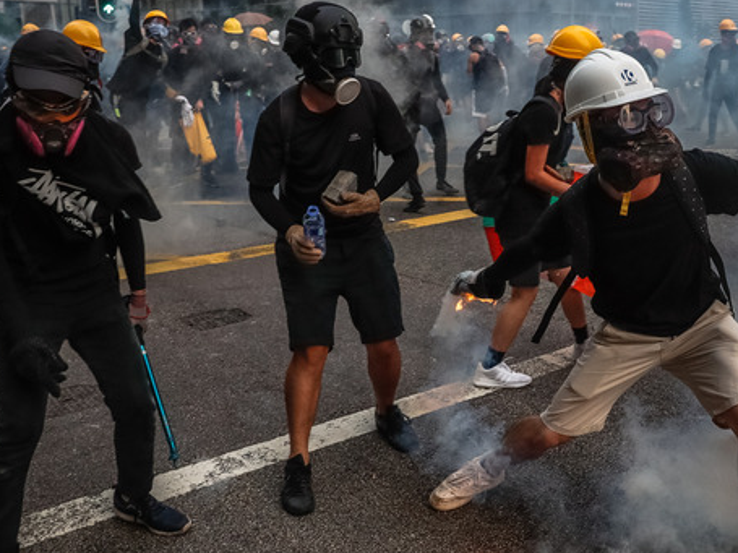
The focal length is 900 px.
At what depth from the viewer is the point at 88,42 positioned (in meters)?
8.14

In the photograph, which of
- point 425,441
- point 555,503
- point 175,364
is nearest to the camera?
point 555,503

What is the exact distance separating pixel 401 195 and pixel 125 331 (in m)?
7.97

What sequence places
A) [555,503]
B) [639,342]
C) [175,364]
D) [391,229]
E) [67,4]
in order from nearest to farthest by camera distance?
1. [639,342]
2. [555,503]
3. [175,364]
4. [391,229]
5. [67,4]

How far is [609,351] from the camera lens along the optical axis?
115 inches

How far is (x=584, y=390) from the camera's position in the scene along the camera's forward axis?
2.95 metres

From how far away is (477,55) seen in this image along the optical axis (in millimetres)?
14579

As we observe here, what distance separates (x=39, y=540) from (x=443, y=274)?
4.23m

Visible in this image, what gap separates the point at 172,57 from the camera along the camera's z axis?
12.1m

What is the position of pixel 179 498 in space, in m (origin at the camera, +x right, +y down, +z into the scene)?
(-0.74, 0.88, 3.68)

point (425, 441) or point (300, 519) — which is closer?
point (300, 519)

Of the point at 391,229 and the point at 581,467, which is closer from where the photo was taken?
the point at 581,467

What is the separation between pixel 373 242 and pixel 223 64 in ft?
32.8

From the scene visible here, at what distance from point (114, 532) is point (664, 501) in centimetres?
205

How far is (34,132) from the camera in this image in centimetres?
291

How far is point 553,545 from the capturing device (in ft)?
10.2

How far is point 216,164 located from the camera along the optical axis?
1241 centimetres

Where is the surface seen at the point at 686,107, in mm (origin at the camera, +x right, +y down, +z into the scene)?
(7447, -3980, 20487)

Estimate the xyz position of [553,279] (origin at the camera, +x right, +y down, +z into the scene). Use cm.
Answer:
(105, 2, 502)

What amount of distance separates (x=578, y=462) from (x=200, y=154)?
28.1 ft

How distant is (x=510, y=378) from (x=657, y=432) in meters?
0.95

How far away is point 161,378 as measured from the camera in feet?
16.8

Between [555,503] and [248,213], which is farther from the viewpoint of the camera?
[248,213]
